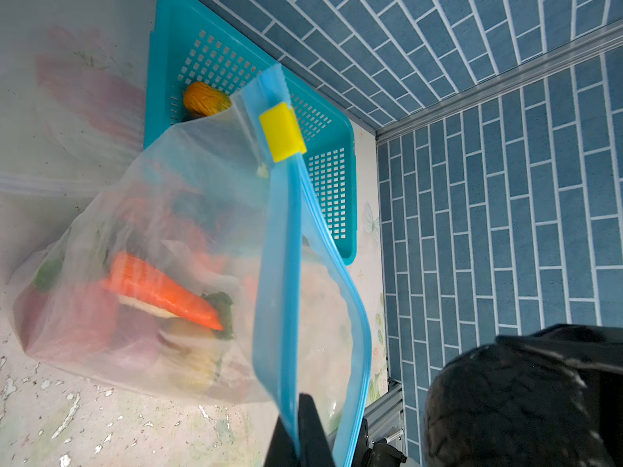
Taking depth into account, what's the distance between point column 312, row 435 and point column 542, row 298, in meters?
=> 0.740 meters.
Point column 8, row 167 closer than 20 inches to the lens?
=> Yep.
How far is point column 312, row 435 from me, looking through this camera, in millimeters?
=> 69 millimeters.
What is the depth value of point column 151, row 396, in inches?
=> 11.7 inches.
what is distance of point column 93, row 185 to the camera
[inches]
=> 11.6 inches.
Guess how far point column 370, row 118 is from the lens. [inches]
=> 31.7 inches.
